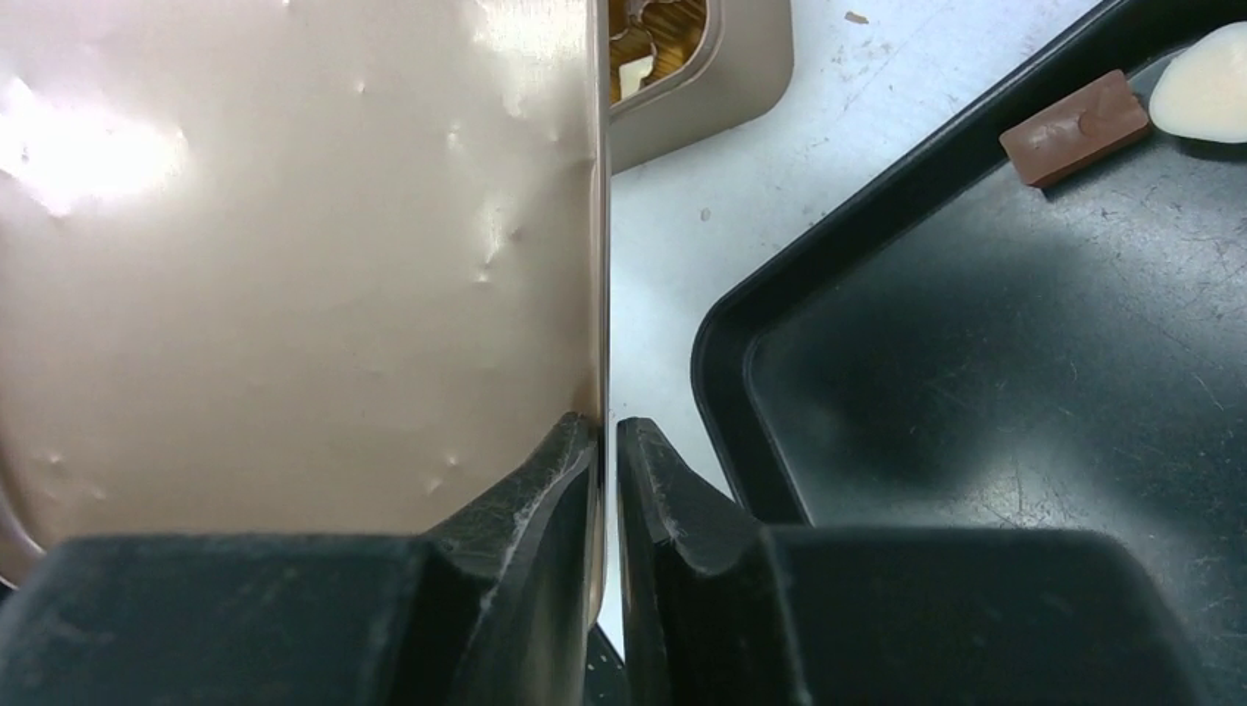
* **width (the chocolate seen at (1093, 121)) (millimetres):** 23
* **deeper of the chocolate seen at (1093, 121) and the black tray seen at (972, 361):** black tray
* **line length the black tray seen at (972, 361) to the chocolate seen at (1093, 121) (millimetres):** 87
